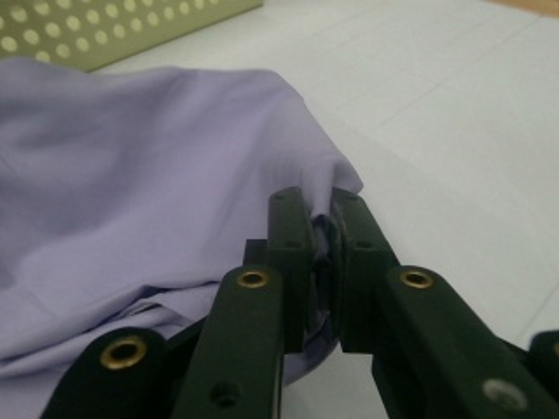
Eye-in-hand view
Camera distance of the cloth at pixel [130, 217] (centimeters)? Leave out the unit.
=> 17.9
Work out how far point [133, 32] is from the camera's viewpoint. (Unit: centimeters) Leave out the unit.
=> 30.6
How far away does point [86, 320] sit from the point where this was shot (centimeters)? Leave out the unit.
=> 13.9
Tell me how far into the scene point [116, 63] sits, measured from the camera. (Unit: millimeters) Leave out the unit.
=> 309
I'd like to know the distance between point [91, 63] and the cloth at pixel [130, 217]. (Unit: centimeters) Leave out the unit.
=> 18.6
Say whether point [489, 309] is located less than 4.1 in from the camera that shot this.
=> No.
